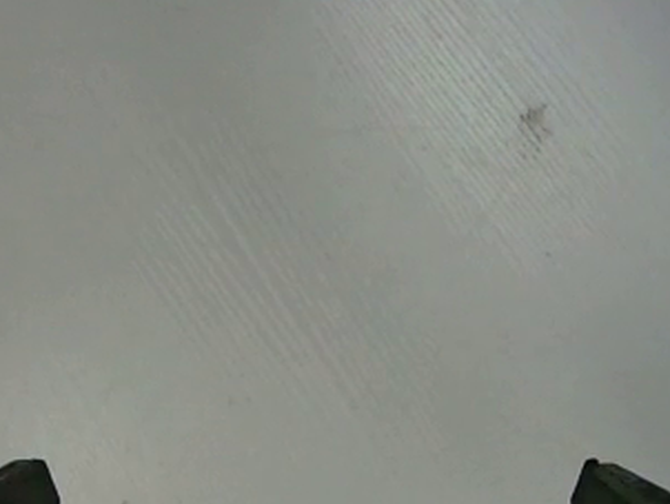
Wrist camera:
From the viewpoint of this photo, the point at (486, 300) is 377 mm away.
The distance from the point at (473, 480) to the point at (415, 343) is 64 mm.
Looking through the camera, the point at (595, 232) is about 375 mm away.
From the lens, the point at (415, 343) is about 378 mm away.
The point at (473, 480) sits 365 mm from the camera.
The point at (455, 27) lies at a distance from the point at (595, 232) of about 108 mm.
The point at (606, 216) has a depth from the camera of 376 mm.
